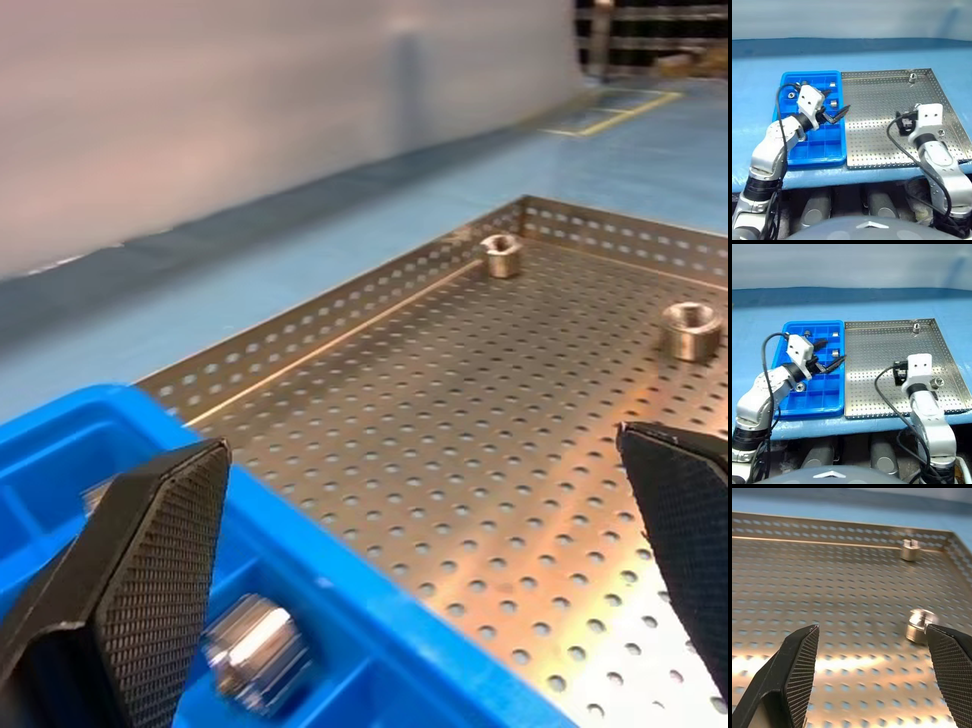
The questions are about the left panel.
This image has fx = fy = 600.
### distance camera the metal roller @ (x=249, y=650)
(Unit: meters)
0.183 m.

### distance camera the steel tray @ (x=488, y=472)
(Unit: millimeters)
294 mm.

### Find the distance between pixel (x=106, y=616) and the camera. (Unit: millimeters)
62 mm.

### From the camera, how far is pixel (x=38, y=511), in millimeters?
258 mm.

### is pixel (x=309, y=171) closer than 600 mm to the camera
No.

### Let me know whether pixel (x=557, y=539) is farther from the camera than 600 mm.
No.

